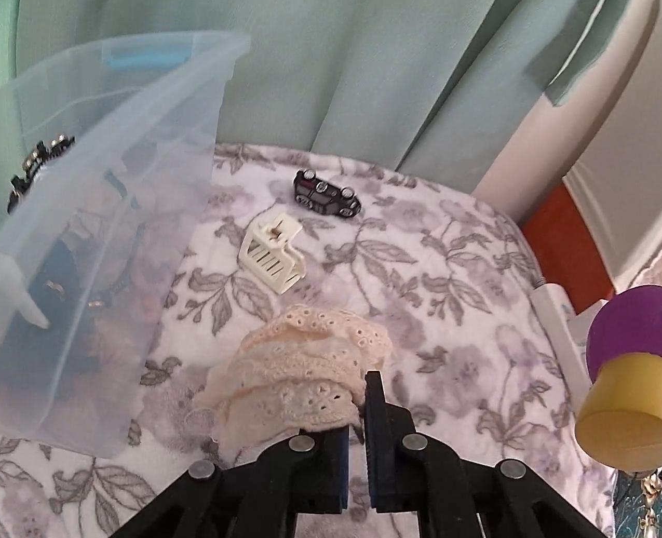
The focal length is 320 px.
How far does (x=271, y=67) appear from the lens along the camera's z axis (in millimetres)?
269

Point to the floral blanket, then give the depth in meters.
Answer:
(456, 265), 0.315 meters

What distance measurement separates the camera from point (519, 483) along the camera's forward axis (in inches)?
2.00

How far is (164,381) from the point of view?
0.178 meters

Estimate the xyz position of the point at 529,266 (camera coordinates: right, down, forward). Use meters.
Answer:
(0.256, -0.008, 0.356)

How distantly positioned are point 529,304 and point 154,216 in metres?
0.363

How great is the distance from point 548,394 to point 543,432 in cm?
4.1

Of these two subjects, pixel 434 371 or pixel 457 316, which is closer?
pixel 434 371

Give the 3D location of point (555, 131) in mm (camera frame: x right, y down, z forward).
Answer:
(292, -193, 317)

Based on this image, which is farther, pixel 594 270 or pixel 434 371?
pixel 594 270

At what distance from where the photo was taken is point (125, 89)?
0.213 metres

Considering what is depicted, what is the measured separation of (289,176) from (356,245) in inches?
4.54

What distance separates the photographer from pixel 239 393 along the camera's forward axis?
110 millimetres

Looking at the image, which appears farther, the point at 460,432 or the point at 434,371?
the point at 434,371

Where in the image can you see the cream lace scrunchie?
[299, 367]

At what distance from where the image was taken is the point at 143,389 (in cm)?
17.0

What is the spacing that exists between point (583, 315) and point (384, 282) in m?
0.214

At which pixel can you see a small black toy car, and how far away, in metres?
[326, 193], 0.296 metres

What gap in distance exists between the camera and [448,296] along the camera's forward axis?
0.282 m

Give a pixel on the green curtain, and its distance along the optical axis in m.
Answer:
(353,46), 0.246 m

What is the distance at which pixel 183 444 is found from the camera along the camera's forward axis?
155 millimetres
